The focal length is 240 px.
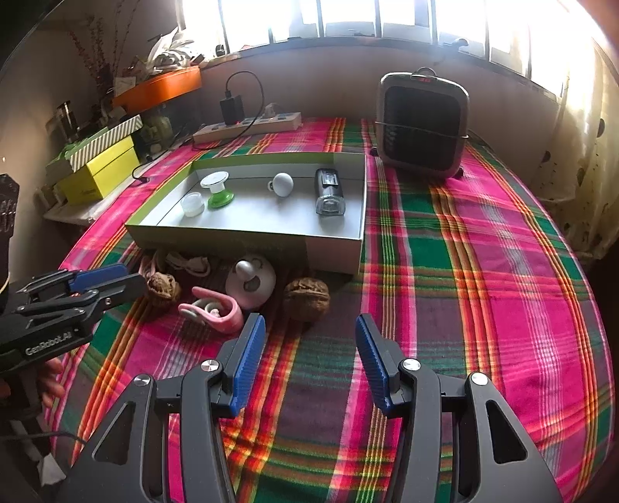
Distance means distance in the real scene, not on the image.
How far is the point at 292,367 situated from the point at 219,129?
525 millimetres

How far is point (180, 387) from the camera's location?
67 mm

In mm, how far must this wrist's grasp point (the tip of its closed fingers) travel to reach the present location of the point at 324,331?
23

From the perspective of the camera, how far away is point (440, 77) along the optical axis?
14.43 inches

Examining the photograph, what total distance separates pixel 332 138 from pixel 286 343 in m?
0.37

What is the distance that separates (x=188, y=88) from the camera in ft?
1.51

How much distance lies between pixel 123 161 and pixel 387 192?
1.860 feet

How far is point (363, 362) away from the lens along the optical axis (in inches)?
3.78

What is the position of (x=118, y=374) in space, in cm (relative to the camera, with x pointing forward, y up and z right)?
(12.6, -9.1, -14.9)

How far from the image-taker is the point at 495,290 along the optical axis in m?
0.15

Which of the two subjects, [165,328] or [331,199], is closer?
[165,328]

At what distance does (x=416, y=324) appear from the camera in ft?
0.47

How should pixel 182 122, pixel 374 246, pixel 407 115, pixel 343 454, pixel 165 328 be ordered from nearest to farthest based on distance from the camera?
pixel 343 454 → pixel 165 328 → pixel 374 246 → pixel 407 115 → pixel 182 122

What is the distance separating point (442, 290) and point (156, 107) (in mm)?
710

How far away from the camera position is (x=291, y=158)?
0.868 feet

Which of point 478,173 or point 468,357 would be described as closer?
point 468,357

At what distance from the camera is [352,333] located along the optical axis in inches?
5.70

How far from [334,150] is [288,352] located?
302 millimetres

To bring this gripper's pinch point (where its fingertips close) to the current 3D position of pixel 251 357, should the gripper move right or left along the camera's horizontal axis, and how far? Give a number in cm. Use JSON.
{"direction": "left", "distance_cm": 2.4}

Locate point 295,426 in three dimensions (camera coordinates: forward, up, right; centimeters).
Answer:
(10.8, -9.1, -0.6)

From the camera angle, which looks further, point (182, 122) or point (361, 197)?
point (182, 122)

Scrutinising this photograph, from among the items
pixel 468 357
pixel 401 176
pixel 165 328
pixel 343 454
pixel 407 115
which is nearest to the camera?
pixel 343 454

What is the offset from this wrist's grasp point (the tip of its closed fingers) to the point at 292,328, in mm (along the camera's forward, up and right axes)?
(22, -9, -11)

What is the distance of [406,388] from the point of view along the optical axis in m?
0.07

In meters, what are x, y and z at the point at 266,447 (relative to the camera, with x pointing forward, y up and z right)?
(0.099, -0.103, -0.023)

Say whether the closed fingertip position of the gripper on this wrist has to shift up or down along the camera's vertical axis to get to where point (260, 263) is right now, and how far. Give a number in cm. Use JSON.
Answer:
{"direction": "up", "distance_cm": 3.4}

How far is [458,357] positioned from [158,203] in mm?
331
